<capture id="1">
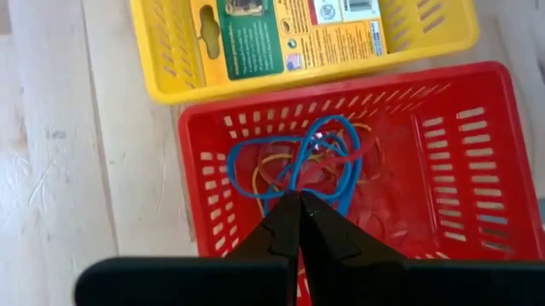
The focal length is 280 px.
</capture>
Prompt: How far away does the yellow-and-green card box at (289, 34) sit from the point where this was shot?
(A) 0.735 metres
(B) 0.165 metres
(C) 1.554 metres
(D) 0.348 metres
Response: (B) 0.165 metres

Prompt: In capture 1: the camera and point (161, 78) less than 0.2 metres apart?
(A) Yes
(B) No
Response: (A) Yes

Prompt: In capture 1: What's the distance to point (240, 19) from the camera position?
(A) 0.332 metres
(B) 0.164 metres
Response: (B) 0.164 metres

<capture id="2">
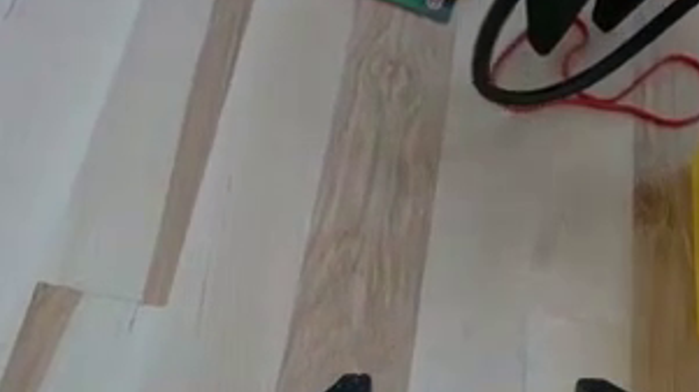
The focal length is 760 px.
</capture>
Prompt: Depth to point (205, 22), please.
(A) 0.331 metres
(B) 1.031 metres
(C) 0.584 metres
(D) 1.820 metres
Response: (A) 0.331 metres

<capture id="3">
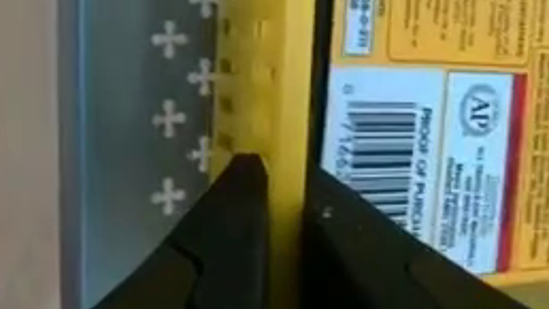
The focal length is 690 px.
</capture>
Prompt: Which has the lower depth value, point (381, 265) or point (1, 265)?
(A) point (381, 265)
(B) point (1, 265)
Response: (A) point (381, 265)

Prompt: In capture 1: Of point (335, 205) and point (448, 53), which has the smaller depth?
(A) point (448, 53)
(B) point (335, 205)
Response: (A) point (448, 53)

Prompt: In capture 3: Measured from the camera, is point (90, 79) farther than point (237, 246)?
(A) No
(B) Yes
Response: (B) Yes

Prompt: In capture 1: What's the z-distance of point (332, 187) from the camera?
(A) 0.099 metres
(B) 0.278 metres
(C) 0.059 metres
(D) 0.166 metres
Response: (D) 0.166 metres

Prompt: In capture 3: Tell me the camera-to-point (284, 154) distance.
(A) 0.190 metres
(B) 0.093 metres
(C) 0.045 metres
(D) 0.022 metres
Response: (B) 0.093 metres

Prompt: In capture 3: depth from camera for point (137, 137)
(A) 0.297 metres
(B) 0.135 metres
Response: (B) 0.135 metres

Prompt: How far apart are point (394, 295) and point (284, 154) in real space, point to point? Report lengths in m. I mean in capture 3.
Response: 0.030 metres

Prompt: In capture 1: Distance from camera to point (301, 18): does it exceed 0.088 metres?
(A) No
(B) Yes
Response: (B) Yes

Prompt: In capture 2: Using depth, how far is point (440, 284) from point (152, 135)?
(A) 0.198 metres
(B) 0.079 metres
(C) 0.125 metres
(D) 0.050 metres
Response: (C) 0.125 metres

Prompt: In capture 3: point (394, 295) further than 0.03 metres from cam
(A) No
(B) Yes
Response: (B) Yes

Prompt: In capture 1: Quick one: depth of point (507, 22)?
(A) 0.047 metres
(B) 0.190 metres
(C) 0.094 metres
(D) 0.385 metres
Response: (B) 0.190 metres

